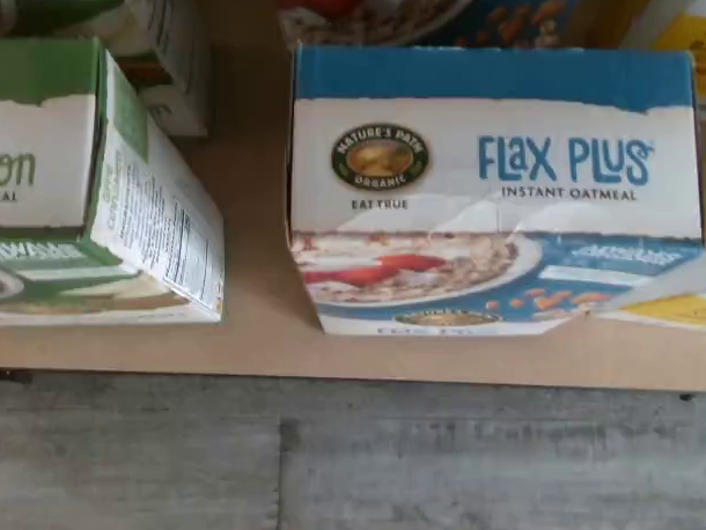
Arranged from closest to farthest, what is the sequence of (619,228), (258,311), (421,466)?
(619,228)
(258,311)
(421,466)

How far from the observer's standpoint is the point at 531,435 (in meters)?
0.47

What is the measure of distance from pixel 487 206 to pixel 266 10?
28.6 cm

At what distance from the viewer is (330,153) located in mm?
210

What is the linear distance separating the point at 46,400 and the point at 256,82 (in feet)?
0.84

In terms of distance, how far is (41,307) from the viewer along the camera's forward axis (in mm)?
312

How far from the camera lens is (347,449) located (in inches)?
18.47

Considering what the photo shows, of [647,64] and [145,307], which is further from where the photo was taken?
[145,307]

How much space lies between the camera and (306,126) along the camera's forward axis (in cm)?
21.3

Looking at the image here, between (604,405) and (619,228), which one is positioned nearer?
(619,228)

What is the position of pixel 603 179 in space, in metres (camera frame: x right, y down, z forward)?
(0.074, -0.025, 0.205)

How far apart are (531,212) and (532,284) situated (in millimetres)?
63

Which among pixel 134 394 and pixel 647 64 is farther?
pixel 134 394

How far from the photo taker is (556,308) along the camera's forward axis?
0.29 meters

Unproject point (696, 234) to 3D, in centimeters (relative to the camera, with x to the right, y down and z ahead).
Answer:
(10.1, -0.9, 20.4)

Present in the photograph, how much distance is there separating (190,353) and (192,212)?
109 mm

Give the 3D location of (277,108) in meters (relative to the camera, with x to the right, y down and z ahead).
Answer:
(-0.046, -0.095, 0.425)

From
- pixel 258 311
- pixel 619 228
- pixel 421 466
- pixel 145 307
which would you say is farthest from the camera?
pixel 421 466

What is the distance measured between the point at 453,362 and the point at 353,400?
9.9 cm

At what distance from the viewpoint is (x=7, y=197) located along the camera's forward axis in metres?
0.21

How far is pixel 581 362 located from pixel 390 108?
9.75 inches

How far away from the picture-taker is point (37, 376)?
483 mm

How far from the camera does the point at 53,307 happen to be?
313 mm
